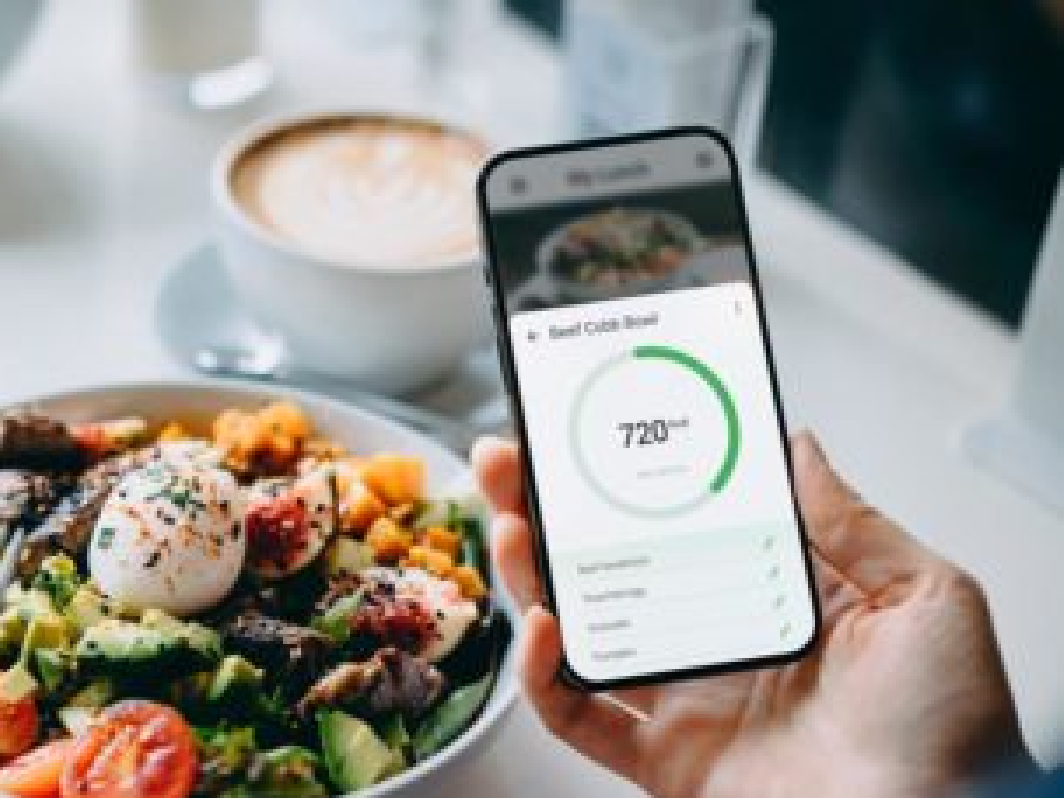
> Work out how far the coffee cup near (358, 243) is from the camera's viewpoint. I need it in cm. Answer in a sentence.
The coffee cup near (358, 243) sits 84.6 cm from the camera.
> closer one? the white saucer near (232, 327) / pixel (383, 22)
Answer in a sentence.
Depth-wise, of the white saucer near (232, 327) and pixel (383, 22), the nearer is the white saucer near (232, 327).
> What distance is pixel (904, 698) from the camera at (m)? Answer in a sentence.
Pixel (904, 698) appears at a camera distance of 0.666 m.
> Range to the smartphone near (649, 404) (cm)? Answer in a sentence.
The camera is separated from the smartphone near (649, 404) by 69.5 cm.
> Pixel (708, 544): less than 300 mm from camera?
No.
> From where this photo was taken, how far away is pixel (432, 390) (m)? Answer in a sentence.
From the lens, pixel (432, 390) is about 0.872 m away.
